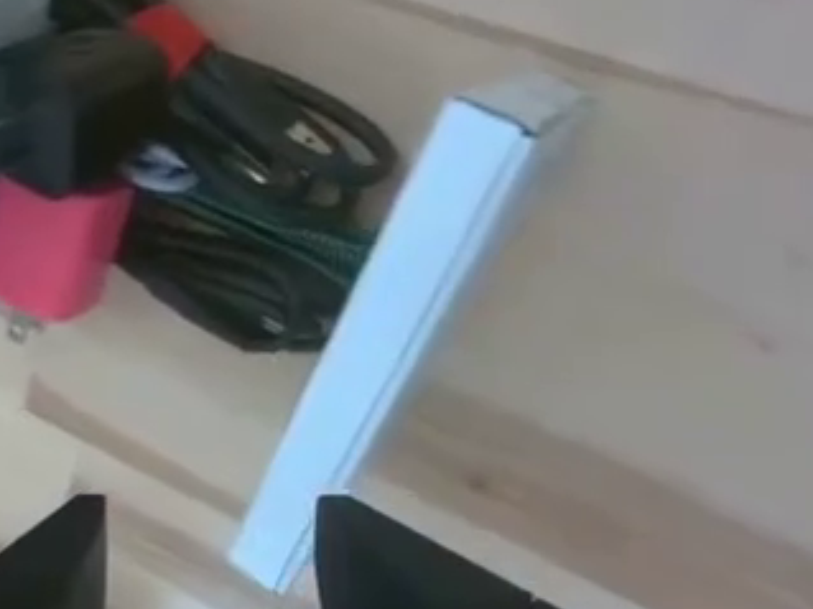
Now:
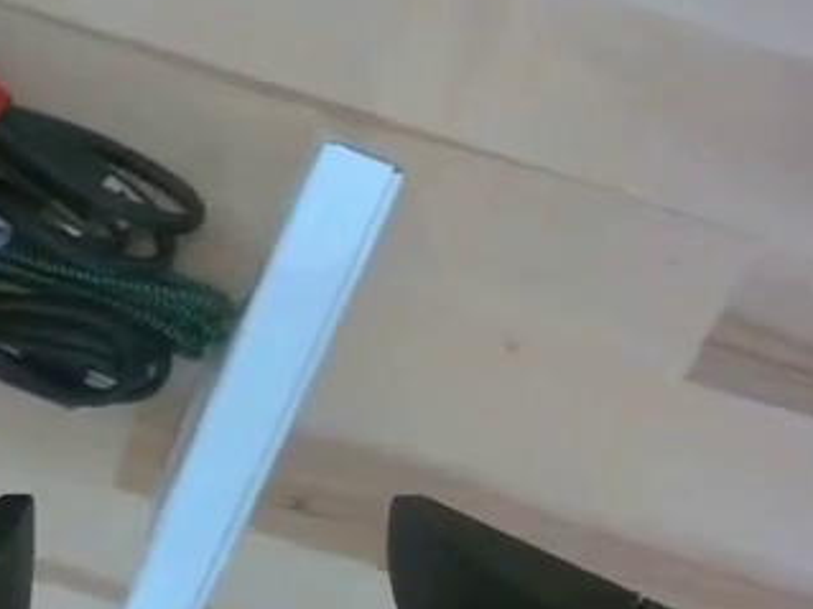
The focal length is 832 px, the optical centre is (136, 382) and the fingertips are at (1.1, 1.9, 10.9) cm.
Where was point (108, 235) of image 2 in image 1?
[292, 183]
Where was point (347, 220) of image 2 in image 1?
[465, 188]
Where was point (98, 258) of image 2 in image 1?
[271, 206]
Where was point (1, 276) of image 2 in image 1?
[190, 215]
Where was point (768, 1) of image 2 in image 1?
out of view
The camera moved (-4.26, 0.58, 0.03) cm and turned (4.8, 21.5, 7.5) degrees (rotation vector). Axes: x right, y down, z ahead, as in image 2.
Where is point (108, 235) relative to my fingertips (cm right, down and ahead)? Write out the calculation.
In image 1: (292, 183)
Lens distortion: small
Corrected for the turn = (292, 183) rotated by (-4.8, -21.5, -7.5) degrees = (-46, 257)
Shift in x = -46 - 108 = -154 px
Pixels from centre = -46 - 136 = -182 px
Depth = (focal length * move right - pixels from centre * move ahead) / shift = (832 * (-4.26) - (-182) * 0.03) / (-154) = (-3544.32 - (-5.46)) / (-154) = -3538.86 / (-154) = 23.0 cm
Right of the camera = (x - centre x) * depth / focal length = (108 - 136) * 23.0 / 832 = -0.8 cm
Down from the camera = (y - centre y) * depth / focal length = (235 - 382) * 23.0 / 832 = -4.1 cm
From the fingertips = (right, down, depth) - fingertips = (-0.8, -4.1, 23.0) - (1.1, 1.9, 10.9) = (-1.9, -6.0, 12.1) cm
If I closed now, would that point be between the fingertips? no
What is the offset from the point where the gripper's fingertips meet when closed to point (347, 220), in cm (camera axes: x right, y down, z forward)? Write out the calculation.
In image 1: (465, 188)
Lens distortion: small
Corrected for the turn = (465, 188) rotated by (-4.8, -21.5, -7.5) degrees = (114, 253)
Shift in x = 114 - 347 = -233 px
Pixels from centre = 114 - 136 = -22 px
Depth = (focal length * move right - pixels from centre * move ahead) / shift = (832 * (-4.26) - (-22) * 0.03) / (-233) = (-3544.32 - (-0.66)) / (-233) = -3543.66 / (-233) = 15.2 cm
Right of the camera = (x - centre x) * depth / focal length = (347 - 136) * 15.2 / 832 = 3.9 cm
Down from the camera = (y - centre y) * depth / focal length = (220 - 382) * 15.2 / 832 = -3.0 cm
From the fingertips = (right, down, depth) - fingertips = (3.9, -3.0, 15.2) - (1.1, 1.9, 10.9) = (2.8, -4.9, 4.3) cm
If I closed now, would that point be between the fingertips? no
